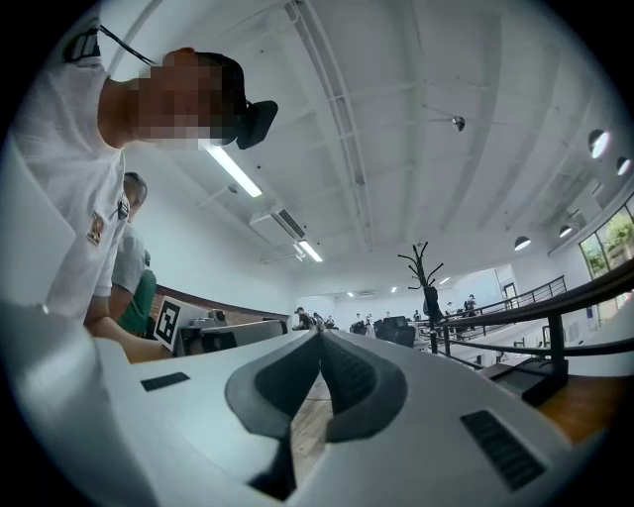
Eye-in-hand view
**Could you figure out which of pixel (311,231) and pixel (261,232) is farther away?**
pixel (311,231)

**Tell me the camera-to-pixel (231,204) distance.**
10.2 feet

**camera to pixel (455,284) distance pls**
15.0 feet

